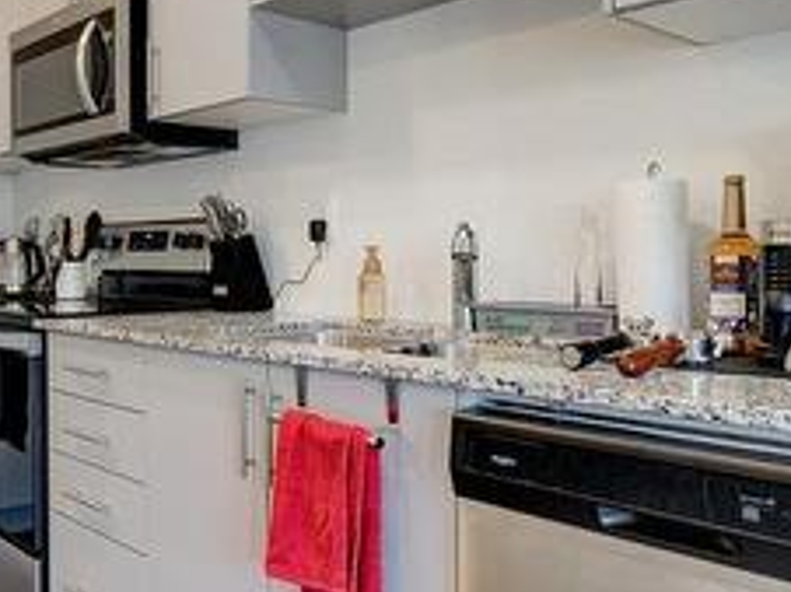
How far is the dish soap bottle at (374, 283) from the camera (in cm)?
223.0
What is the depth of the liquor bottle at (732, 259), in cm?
141.0
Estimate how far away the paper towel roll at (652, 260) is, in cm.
151.7
